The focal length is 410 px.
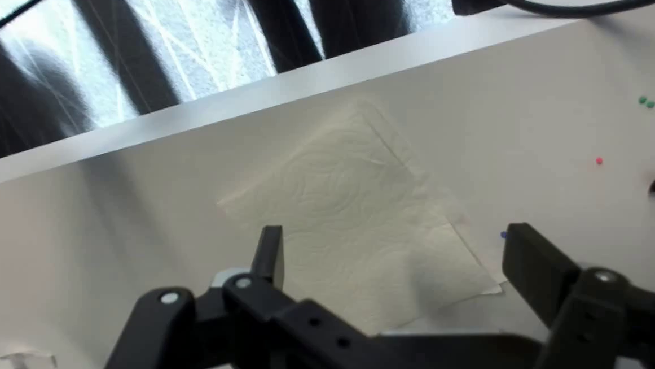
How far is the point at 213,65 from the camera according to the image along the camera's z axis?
4.262ft

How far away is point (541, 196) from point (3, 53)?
1761 millimetres

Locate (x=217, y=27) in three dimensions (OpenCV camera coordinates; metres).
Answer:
(-0.329, -0.469, 1.238)

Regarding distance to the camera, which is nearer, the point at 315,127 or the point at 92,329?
the point at 315,127

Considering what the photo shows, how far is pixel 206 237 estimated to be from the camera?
34.3cm

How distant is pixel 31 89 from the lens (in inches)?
57.85

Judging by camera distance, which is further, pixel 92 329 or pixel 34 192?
pixel 92 329

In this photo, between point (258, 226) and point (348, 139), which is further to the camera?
point (258, 226)

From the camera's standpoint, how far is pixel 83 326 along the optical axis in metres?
0.443

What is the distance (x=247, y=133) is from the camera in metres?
0.289

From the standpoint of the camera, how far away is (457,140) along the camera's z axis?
265 millimetres

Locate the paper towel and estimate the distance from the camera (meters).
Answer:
[339, 203], 0.304 meters

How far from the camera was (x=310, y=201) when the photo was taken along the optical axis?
306mm

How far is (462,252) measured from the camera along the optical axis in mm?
309

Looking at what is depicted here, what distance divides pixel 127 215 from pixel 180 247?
0.167ft

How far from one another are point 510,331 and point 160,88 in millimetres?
1327

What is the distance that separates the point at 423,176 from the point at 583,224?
0.365 feet

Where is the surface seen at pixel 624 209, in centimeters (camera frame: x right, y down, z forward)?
(19.1, 1.6, 27.0)
